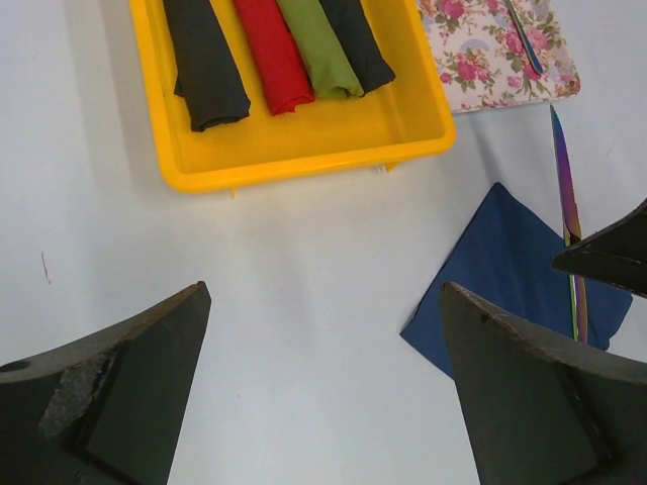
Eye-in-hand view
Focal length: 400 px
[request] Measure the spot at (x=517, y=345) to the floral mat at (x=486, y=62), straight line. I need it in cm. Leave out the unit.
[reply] 45.1
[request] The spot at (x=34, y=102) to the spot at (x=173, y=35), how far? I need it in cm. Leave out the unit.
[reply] 12.7
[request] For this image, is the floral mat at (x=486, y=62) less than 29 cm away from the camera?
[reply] no
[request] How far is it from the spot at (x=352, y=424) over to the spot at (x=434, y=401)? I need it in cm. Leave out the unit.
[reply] 8.0
